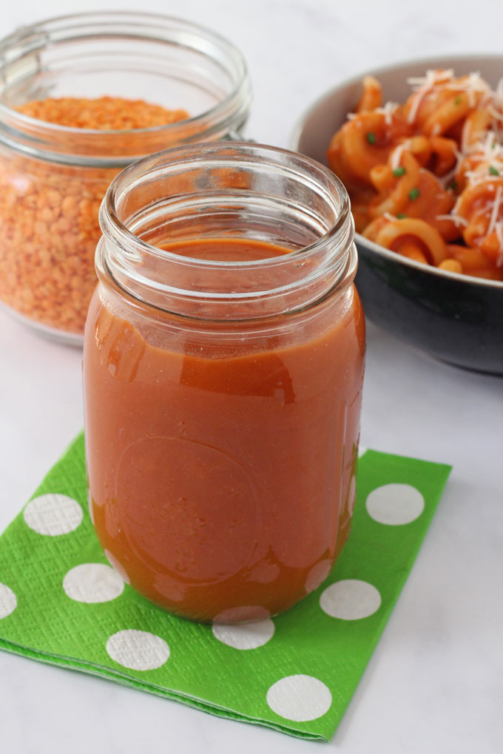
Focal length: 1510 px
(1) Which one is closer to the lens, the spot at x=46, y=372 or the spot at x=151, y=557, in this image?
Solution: The spot at x=151, y=557 sits closer.
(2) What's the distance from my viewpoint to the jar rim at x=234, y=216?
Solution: Roughly 0.450 m.
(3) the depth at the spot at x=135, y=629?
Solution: It's 0.449 m away.
